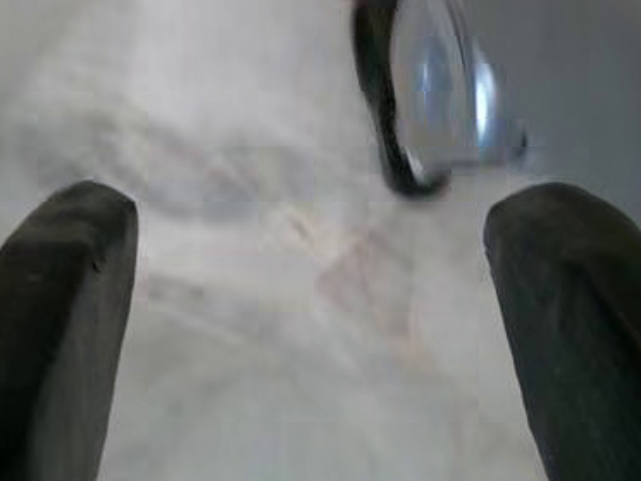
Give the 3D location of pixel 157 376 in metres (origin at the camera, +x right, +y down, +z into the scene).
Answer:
(-0.148, 0.122, 0.630)

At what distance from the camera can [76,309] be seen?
0.067m

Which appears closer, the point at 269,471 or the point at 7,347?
the point at 7,347

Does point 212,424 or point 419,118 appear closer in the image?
point 419,118

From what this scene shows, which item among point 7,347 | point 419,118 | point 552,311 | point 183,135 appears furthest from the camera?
point 183,135

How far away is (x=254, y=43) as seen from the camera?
57.5cm

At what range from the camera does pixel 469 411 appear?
655 mm

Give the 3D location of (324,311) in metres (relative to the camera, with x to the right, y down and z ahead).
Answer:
(0.002, 0.062, 0.632)

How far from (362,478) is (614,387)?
0.632 metres

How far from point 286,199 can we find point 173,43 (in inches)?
6.53

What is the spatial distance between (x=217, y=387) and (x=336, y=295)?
0.136 m

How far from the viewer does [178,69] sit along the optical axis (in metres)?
0.580

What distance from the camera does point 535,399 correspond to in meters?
0.089

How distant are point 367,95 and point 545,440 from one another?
513mm

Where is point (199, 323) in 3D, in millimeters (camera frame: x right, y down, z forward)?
(-111, 74, 629)

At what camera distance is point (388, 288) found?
2.060ft

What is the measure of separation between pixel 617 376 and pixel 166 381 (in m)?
0.597

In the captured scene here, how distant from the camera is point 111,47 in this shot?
1.887 ft

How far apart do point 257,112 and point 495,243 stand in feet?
1.665

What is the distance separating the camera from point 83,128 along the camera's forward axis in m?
0.591

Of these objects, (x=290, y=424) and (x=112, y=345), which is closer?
(x=112, y=345)

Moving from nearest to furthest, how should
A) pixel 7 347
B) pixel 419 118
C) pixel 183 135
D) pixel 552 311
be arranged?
pixel 7 347 < pixel 552 311 < pixel 419 118 < pixel 183 135

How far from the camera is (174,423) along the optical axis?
63.9 cm
